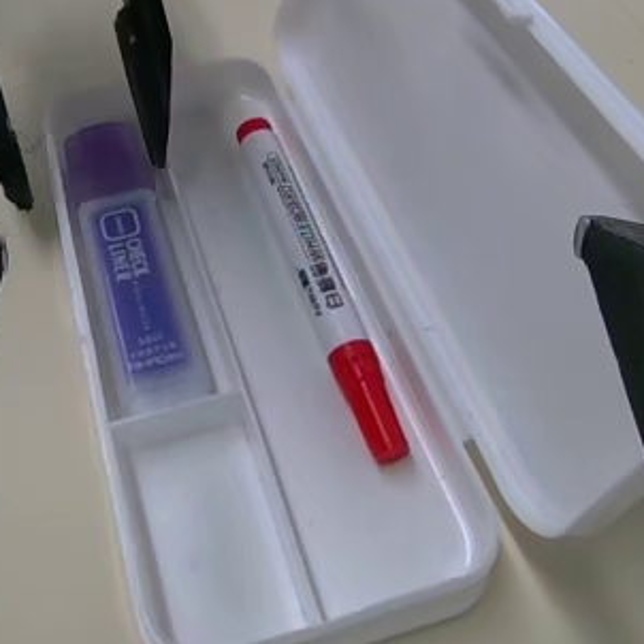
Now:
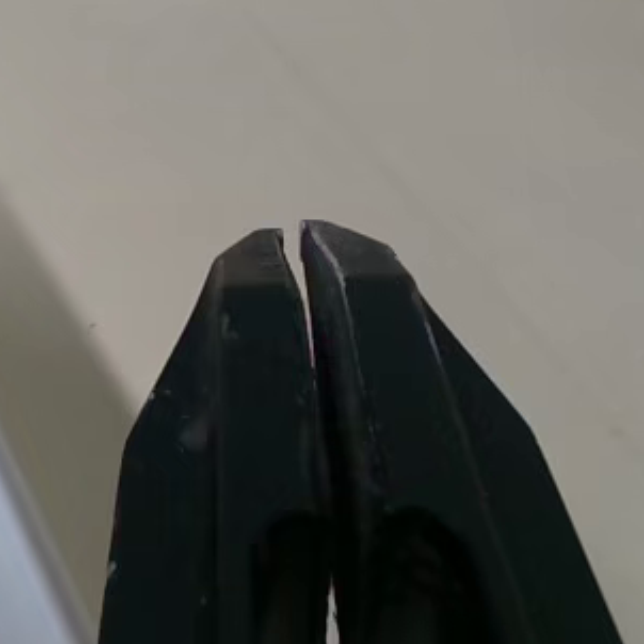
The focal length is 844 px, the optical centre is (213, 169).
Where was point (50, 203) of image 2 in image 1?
hidden
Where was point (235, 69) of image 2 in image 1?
[599, 28]
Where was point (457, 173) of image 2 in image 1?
out of view
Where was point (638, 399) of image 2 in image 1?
out of view
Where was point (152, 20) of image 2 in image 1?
out of view
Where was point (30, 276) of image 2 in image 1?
hidden
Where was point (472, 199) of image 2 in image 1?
out of view
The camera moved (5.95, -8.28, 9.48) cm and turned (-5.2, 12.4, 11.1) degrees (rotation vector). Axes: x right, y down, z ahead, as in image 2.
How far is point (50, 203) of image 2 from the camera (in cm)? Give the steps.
Same point in image 1: hidden, so can't triangulate
Estimated depth: about 24.0 cm
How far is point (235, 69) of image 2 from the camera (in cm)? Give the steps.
Same point in image 1: (599, 28)
Lens distortion: small
Without the rotation = (599, 28) rotated by (5.2, -12.4, -11.1) degrees = (363, -92)
Disparity in y = -92 - 69 = -161 px
Pixels from centre = -92 - 169 = -261 px
Depth = (focal length * move down - pixels from centre * move ahead) / disparity = (844 * (-8.28) - (-261) * 9.48) / (-161) = (-6988.32 - (-2474.28)) / (-161) = -4514.04 / (-161) = 28.0 cm
